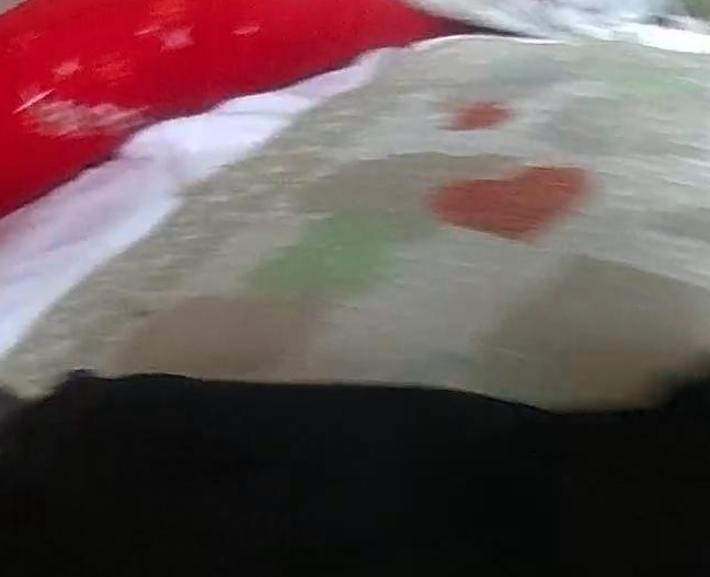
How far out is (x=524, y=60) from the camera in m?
0.56

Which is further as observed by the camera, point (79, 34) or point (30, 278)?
point (79, 34)

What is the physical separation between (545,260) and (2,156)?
25.68 inches

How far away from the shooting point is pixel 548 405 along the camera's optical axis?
0.23 meters

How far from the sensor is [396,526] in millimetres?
187

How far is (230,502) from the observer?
0.690 feet

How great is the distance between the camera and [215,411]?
0.25 m

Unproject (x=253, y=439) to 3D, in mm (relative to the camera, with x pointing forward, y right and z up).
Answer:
(232, -36, -53)

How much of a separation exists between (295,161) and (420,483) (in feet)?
1.19

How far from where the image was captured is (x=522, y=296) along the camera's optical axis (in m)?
0.29

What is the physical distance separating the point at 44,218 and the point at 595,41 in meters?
0.58

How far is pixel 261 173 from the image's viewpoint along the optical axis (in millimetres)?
523

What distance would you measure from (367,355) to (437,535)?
0.394ft

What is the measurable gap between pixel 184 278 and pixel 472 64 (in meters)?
0.34

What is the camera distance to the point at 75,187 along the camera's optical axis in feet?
2.34

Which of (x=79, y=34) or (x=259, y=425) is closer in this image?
(x=259, y=425)

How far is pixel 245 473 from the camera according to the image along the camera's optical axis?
219mm

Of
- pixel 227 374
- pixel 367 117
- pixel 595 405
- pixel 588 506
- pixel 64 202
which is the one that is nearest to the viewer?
pixel 588 506

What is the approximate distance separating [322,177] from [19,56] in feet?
1.54

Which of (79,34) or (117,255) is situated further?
(79,34)

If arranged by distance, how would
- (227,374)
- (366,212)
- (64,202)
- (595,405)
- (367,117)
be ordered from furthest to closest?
(64,202)
(367,117)
(366,212)
(227,374)
(595,405)

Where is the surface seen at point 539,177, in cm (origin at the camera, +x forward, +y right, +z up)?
(38.2, 10.6, 6.8)

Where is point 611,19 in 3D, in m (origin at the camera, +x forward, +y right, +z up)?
(0.608, 0.248, 0.284)
